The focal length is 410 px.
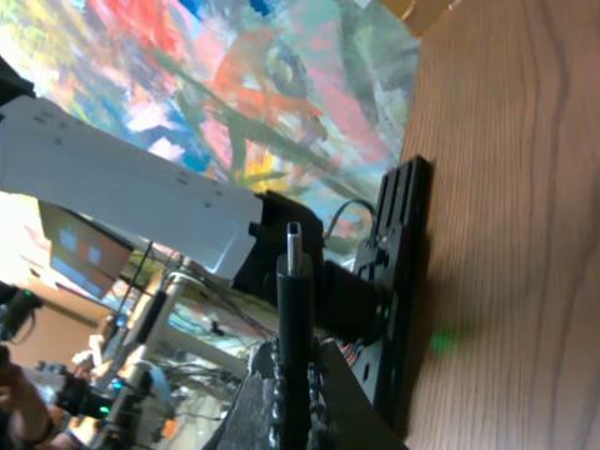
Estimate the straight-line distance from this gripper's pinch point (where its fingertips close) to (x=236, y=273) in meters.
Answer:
0.211

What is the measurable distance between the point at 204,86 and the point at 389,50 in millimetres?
470

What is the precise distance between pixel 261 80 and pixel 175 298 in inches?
33.67

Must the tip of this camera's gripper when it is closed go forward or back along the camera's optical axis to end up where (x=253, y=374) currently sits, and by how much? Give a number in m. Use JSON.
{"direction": "back", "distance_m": 0.020}

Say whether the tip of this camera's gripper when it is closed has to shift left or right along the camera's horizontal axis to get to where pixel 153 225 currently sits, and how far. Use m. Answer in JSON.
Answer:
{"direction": "left", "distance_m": 0.102}

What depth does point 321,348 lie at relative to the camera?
0.280ft

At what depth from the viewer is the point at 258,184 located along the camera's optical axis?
1280mm

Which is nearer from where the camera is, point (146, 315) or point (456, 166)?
point (456, 166)

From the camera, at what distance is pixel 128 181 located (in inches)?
11.00

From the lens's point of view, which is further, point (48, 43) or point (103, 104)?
point (103, 104)

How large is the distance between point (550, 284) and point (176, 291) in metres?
1.335

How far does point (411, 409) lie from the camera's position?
323 millimetres

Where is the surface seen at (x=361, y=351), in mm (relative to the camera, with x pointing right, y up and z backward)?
(56, -115, -370)

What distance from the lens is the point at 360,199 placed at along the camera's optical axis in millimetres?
1176

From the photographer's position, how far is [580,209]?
0.948 feet

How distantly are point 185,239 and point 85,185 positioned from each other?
0.077 meters

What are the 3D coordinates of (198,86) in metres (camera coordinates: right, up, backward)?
(-0.259, 0.350, -1.015)

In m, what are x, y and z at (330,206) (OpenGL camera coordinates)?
(0.093, 0.056, -1.252)

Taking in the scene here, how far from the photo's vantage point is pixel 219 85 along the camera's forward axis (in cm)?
99.2

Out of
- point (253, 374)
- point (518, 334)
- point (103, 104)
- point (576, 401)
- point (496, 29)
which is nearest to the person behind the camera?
point (253, 374)

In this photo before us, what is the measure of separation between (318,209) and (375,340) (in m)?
0.938

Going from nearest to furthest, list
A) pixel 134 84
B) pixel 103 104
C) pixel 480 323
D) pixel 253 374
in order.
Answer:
pixel 253 374, pixel 480 323, pixel 134 84, pixel 103 104

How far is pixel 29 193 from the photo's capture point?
26.8cm

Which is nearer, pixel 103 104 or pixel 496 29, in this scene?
pixel 496 29

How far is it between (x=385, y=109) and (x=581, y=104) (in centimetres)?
58.8

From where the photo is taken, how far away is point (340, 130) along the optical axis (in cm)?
99.2

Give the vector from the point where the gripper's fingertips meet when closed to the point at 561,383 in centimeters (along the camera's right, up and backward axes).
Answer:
(15.7, -5.8, -14.7)
